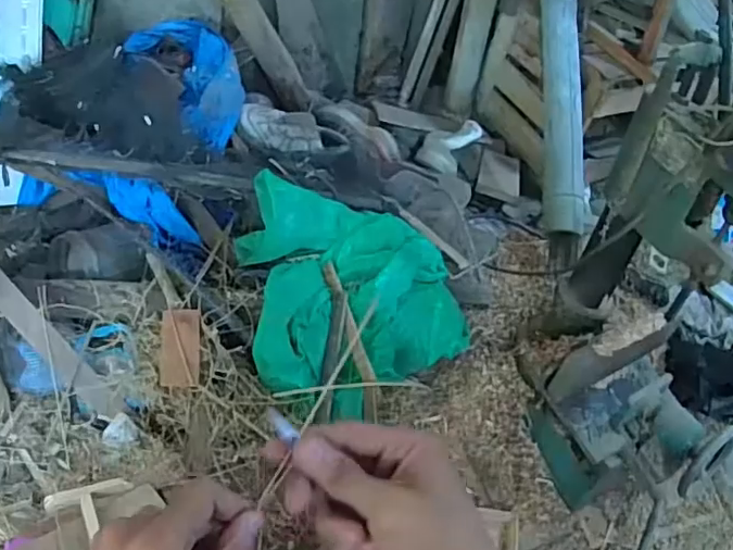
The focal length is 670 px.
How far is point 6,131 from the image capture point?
2.684 feet

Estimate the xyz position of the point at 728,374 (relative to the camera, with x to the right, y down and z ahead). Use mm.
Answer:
(640, 145, 1037)

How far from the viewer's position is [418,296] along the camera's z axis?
3.323 ft

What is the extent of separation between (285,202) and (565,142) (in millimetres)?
609

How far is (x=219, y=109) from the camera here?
3.932ft

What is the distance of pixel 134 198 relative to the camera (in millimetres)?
1020

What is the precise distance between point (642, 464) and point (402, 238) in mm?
492

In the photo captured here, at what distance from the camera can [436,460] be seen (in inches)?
12.98

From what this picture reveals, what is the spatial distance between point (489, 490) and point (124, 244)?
0.69 m

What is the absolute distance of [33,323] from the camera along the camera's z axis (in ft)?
2.79

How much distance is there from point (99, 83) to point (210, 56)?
1.215 feet

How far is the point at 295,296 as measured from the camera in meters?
0.95

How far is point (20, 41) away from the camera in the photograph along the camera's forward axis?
1.02m

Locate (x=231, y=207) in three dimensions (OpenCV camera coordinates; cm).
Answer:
(-22.1, -11.4, 109.7)

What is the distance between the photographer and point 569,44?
1.32 metres

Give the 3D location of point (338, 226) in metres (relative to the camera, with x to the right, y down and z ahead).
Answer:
(-0.041, -0.074, 1.025)
